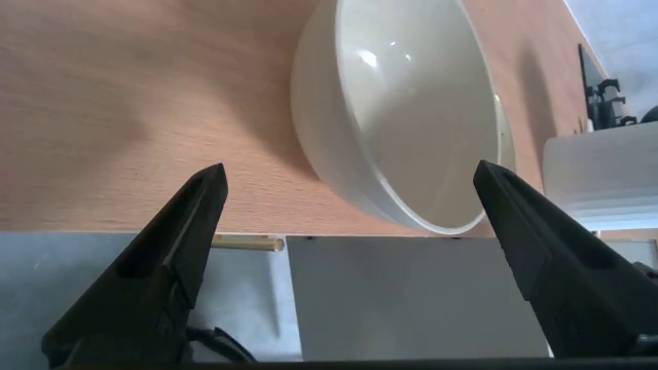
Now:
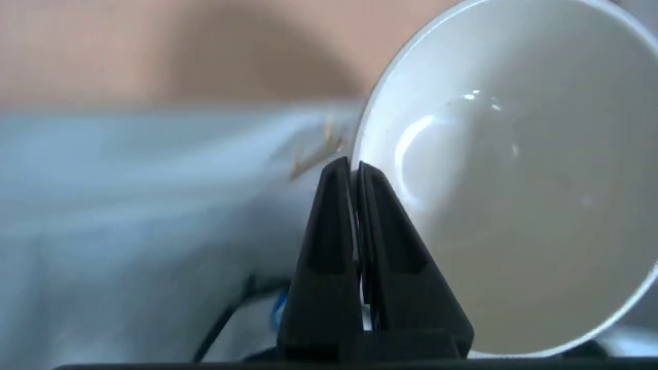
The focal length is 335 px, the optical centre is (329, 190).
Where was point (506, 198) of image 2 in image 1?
out of view
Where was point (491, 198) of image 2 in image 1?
out of view
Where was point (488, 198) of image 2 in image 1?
out of view
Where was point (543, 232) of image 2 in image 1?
out of view
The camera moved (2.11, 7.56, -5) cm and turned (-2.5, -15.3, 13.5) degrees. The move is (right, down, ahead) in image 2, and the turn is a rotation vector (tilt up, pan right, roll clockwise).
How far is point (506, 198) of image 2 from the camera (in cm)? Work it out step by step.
Same point in image 1: out of view, so can't triangulate
Depth ≈ 18.2 cm
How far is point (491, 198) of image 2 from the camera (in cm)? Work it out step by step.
Same point in image 1: out of view, so can't triangulate
Depth ≈ 18.4 cm
